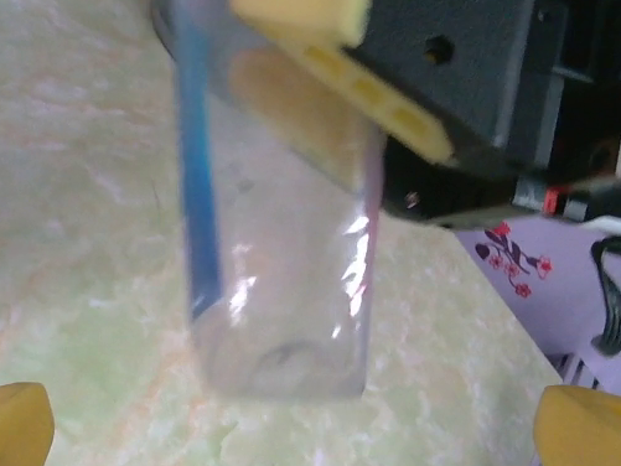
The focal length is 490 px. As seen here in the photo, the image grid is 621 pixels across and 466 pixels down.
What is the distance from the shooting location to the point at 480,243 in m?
0.70

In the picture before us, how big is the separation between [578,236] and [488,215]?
0.56m

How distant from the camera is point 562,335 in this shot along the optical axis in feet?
2.21

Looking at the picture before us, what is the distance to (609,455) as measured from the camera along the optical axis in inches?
2.96

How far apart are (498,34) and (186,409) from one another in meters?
0.30

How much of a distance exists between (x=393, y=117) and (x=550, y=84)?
32mm

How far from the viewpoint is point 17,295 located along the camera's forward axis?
0.29 m

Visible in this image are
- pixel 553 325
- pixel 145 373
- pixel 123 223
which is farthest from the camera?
pixel 553 325

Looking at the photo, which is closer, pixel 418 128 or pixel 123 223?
pixel 418 128

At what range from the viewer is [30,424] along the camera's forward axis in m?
0.08

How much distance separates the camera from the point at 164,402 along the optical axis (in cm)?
31.4

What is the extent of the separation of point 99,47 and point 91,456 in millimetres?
347

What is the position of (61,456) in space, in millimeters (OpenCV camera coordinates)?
(-139, 125, 265)

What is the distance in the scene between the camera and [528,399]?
55.4 centimetres

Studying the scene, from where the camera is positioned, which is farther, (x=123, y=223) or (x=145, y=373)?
(x=123, y=223)

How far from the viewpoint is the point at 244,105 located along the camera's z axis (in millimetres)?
112

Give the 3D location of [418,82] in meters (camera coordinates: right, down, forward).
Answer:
(0.020, -0.028, 0.092)

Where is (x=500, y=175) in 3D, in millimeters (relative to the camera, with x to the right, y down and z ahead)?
(45, -14, 117)

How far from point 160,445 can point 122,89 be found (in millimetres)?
300

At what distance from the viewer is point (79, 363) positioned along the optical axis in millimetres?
294

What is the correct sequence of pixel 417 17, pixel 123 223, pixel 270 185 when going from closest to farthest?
1. pixel 417 17
2. pixel 270 185
3. pixel 123 223

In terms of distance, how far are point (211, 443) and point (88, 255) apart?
5.99 inches

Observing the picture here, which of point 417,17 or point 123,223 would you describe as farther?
point 123,223
